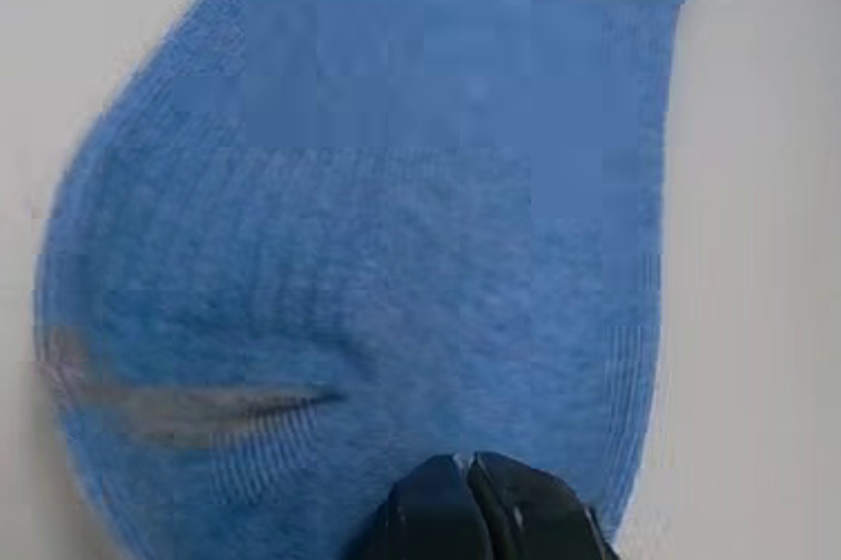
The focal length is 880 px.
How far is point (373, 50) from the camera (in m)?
0.130
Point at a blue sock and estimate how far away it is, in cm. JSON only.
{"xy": [355, 235], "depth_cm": 11.2}
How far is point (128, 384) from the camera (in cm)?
9.8
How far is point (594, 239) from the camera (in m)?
0.125
